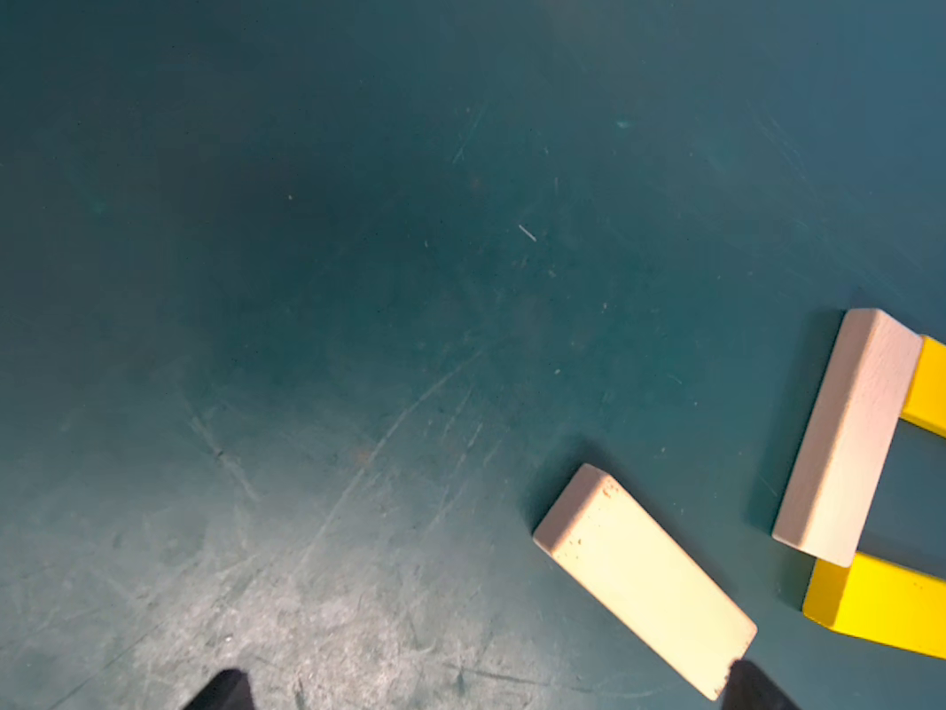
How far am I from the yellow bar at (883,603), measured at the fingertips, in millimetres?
about 211 mm

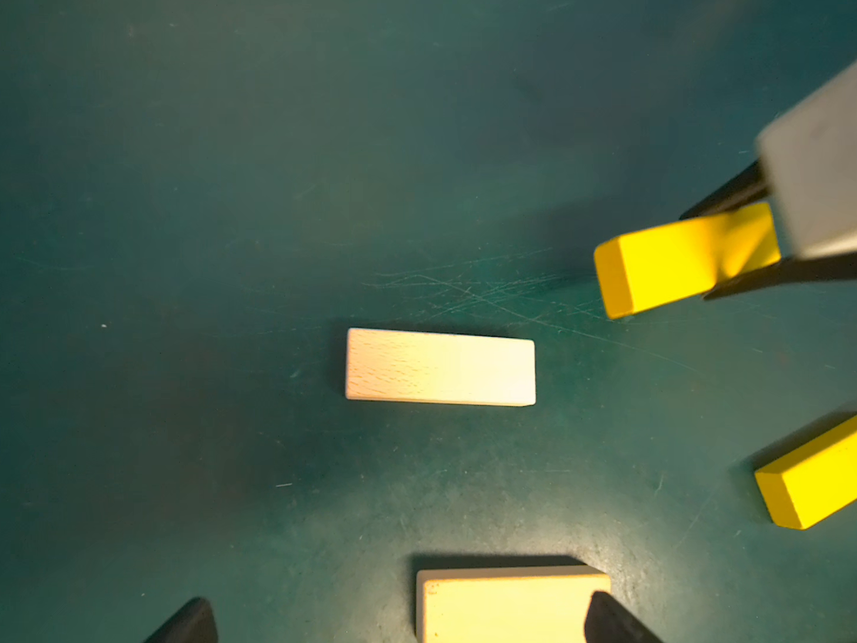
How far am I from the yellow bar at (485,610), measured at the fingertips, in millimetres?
about 95 mm

